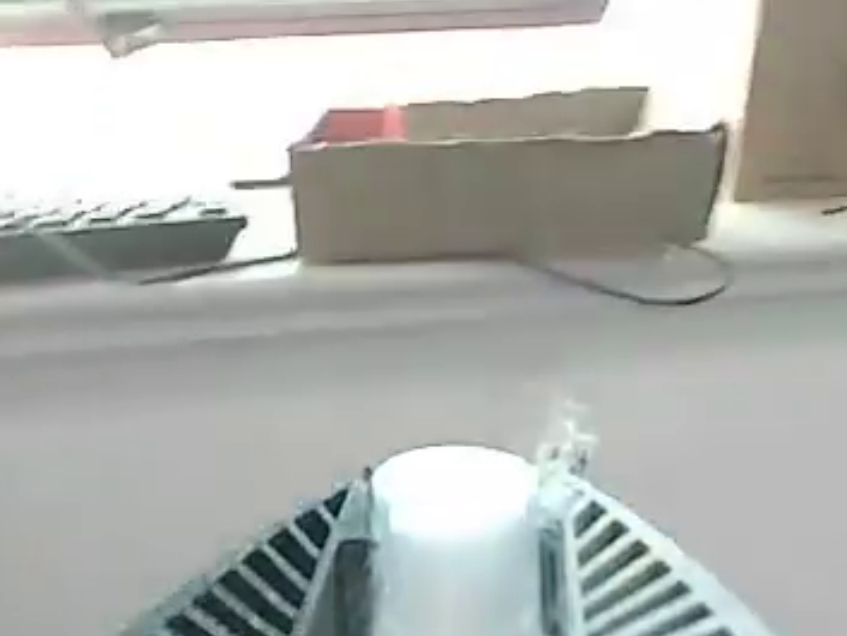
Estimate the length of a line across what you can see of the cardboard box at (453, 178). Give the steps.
Actual span: about 19.4 cm
Opposite edges: (294, 185), (720, 168)
Span in pixels = sqrt((720 - 294)^2 + (185 - 168)^2) = 426 px
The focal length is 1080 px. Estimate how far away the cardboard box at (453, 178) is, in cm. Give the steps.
Distance from the camera = focal length * actual span / span in pixels = 1080 * 19.4 / 426 = 49.2 cm
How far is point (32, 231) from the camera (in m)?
0.471
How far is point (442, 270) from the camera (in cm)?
51.0
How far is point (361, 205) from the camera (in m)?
0.482
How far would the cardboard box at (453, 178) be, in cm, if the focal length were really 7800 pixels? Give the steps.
Distance from the camera = focal length * actual span / span in pixels = 7800 * 19.4 / 426 = 355.2 cm
